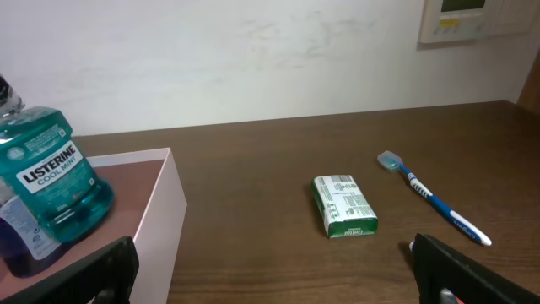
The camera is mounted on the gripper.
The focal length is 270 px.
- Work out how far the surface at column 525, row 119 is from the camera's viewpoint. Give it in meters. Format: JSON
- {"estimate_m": 0.540}
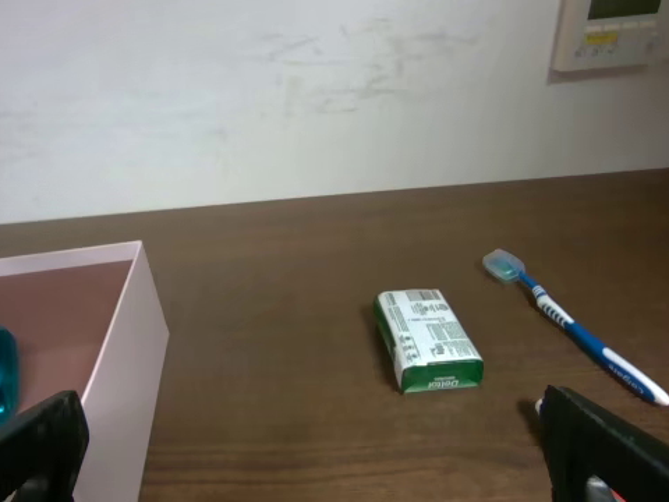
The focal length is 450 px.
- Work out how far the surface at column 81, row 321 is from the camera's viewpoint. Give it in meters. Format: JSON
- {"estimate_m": 0.354}
